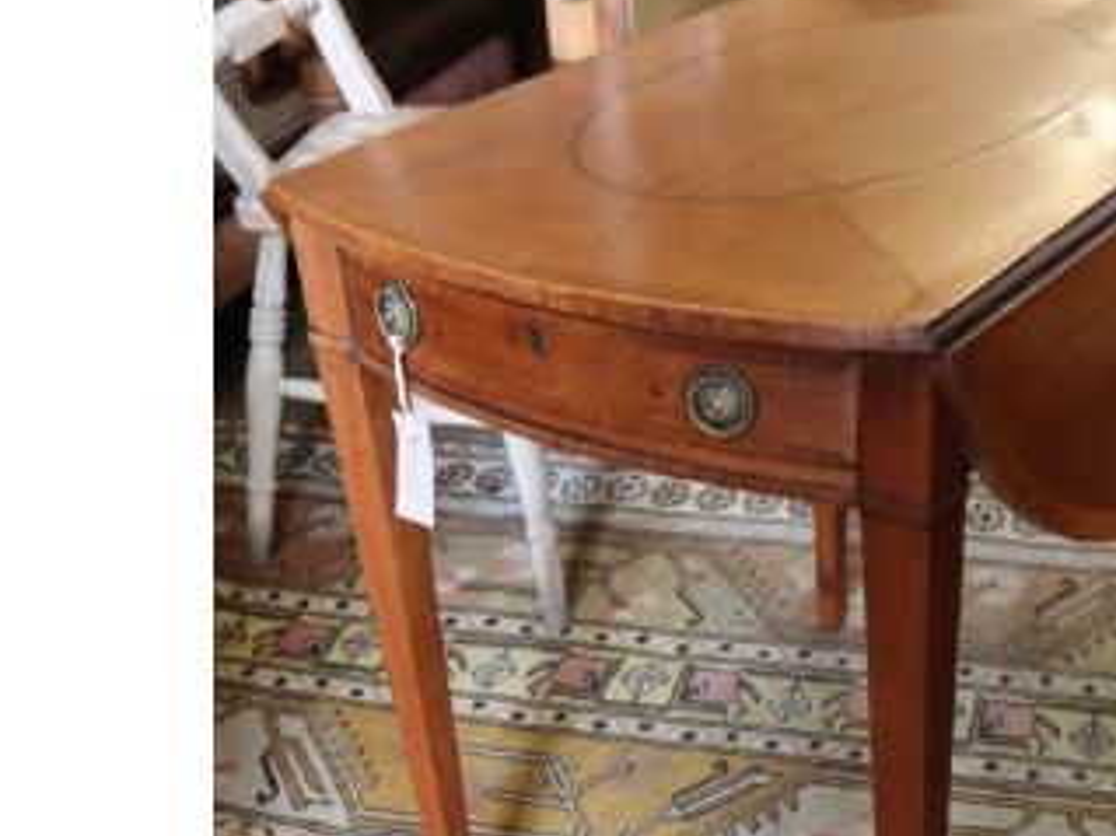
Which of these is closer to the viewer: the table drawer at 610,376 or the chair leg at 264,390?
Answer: table drawer
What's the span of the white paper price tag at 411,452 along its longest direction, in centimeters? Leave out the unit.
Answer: 14.2
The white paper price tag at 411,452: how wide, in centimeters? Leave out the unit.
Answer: 2.4
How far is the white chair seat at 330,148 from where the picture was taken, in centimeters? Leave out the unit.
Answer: 260.3
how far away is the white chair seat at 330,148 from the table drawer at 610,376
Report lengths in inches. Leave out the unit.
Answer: 45.0
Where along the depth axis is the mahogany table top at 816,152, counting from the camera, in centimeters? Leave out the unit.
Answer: 173.9
